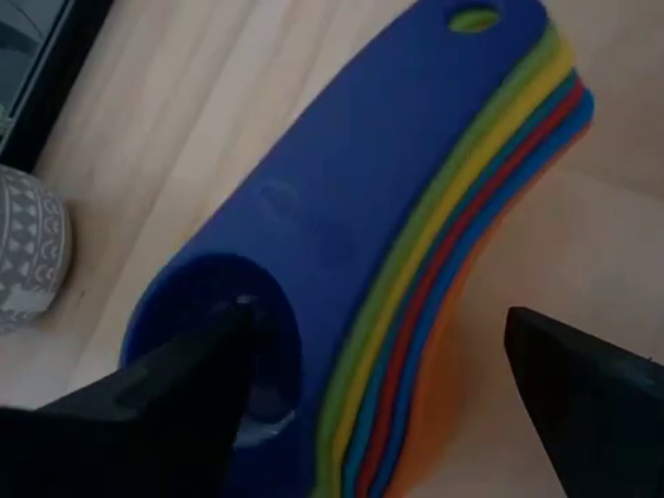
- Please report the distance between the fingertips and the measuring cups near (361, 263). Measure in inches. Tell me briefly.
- The separation between the fingertips and the measuring cups near (361, 263) measures 1.3 inches.
